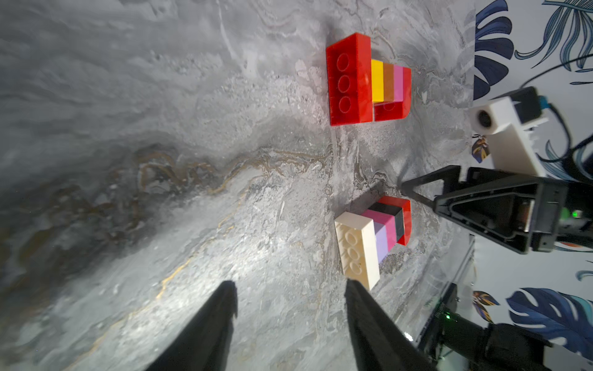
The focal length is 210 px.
Can you tell how far the pink lego brick at pixel x=381, y=218 is from the camera? Use centimetres. Round it.
Answer:
22 centimeters
Measure the sideways offset of the pink lego brick at pixel x=381, y=218 from the jaws. Use centimetres. Round it.
Answer:
right 10 centimeters
